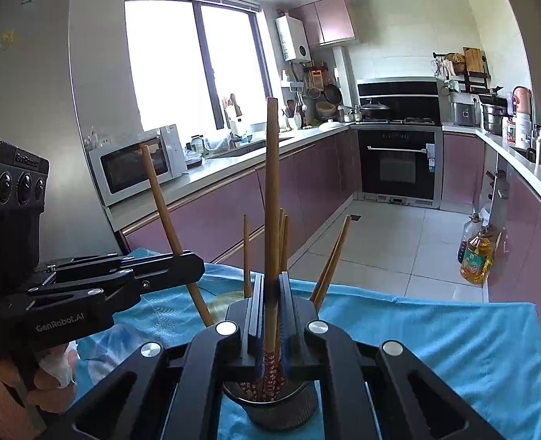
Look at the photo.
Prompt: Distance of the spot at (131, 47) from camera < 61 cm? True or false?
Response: False

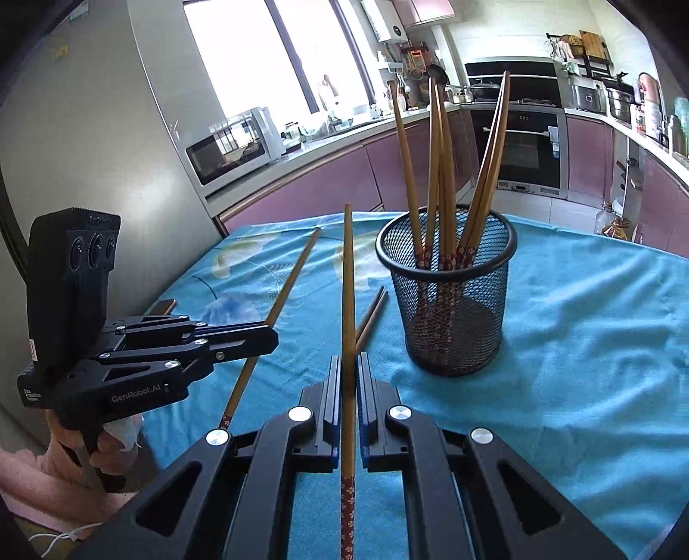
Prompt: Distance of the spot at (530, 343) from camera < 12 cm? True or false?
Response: False

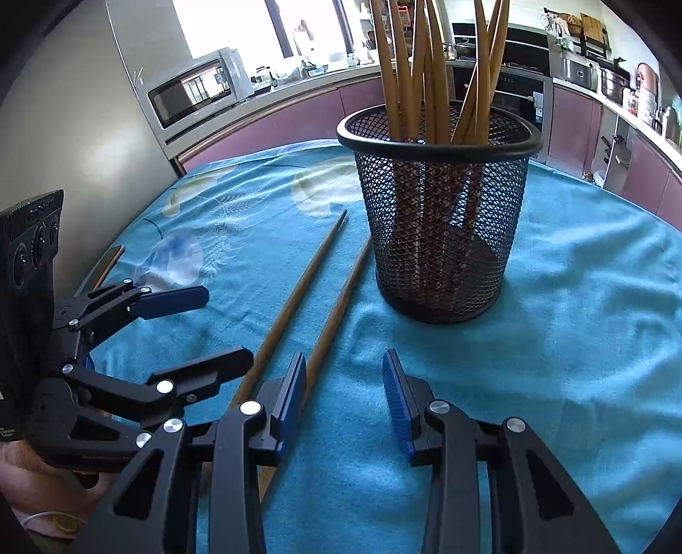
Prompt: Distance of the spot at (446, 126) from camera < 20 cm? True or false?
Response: True

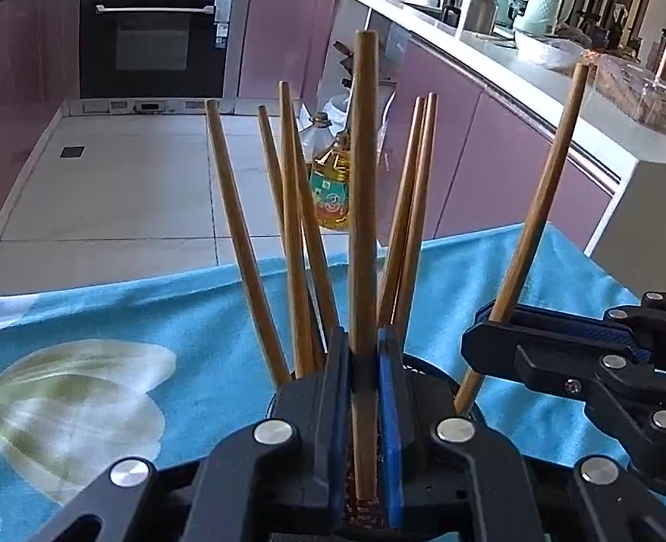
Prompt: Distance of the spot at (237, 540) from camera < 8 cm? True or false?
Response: True

